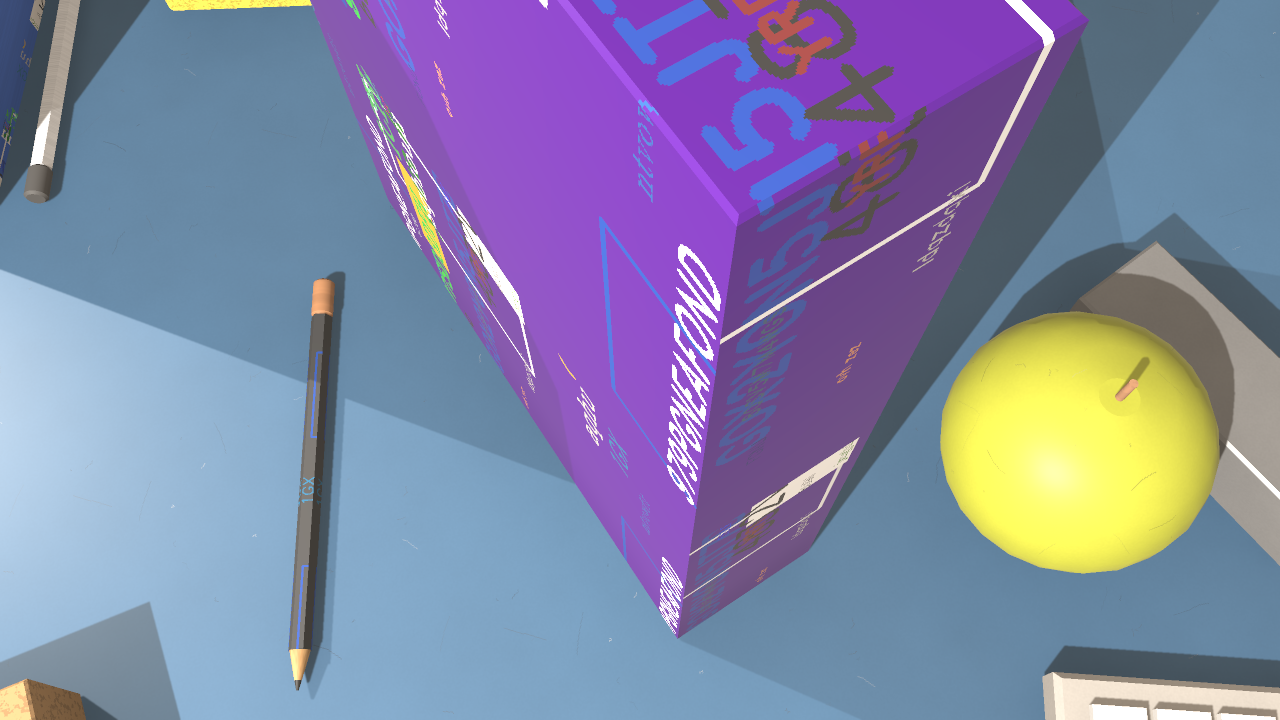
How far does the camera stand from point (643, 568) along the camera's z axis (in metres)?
0.349

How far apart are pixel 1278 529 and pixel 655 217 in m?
0.303

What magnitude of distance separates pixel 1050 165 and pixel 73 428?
0.370 meters

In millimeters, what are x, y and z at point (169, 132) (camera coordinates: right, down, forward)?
(-184, -89, 447)

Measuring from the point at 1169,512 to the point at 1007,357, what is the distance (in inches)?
2.43

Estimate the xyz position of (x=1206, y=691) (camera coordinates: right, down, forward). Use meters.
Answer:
(0.172, 0.101, 0.347)

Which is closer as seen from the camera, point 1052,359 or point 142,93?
point 1052,359

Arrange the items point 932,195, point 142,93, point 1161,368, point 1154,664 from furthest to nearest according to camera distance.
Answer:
1. point 142,93
2. point 1154,664
3. point 1161,368
4. point 932,195

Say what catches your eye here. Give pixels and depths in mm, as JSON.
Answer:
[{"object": "pencil", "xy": [311, 479], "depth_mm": 382}]

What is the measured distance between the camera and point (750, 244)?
0.134 meters

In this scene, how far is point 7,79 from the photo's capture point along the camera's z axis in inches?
17.41

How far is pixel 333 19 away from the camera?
1.021ft

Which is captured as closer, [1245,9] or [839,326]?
[839,326]

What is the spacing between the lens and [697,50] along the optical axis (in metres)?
0.136

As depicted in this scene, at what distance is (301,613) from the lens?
1.196 feet

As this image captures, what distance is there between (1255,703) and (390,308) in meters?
0.310

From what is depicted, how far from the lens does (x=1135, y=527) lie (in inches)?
12.66

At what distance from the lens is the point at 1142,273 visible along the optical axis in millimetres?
386
